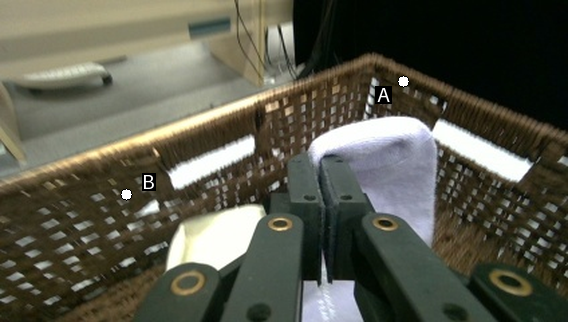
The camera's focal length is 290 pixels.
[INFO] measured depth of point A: 0.282 m.
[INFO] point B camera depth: 0.198 m.
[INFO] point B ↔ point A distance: 0.259 m.
